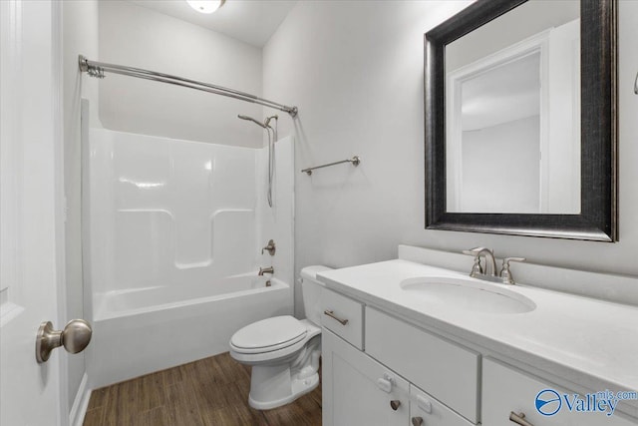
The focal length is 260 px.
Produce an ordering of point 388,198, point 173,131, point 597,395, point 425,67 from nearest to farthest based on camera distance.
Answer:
point 597,395 → point 425,67 → point 388,198 → point 173,131

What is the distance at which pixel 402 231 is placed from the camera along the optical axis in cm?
138

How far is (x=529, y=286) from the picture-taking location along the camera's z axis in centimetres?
88

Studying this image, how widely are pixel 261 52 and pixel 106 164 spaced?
2032 millimetres

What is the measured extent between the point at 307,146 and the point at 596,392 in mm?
2005

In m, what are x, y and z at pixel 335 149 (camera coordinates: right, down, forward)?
(0.12, -0.45, 1.85)

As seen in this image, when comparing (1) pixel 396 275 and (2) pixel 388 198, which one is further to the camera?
(2) pixel 388 198

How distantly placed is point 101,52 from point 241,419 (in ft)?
9.84

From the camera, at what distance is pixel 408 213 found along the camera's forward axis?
1344mm

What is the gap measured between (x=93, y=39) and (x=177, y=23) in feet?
2.84

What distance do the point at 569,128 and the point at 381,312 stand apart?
2.71ft

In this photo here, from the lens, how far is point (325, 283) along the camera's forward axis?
1.04m

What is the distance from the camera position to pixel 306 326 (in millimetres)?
1679

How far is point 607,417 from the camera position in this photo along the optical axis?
416mm

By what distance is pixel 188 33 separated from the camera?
264 centimetres

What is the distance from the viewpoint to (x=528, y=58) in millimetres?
917

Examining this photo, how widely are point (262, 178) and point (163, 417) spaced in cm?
207

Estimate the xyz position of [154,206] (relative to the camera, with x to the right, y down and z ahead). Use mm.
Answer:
(-1476, -62, 2350)

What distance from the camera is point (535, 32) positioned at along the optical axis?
0.90 meters

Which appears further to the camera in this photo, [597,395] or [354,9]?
[354,9]

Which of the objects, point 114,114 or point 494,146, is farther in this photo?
point 114,114

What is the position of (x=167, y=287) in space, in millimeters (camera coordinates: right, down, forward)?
(-1366, 676, 2375)

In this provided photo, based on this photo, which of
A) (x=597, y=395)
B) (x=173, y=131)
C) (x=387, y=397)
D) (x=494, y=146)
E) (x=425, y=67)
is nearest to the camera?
(x=597, y=395)
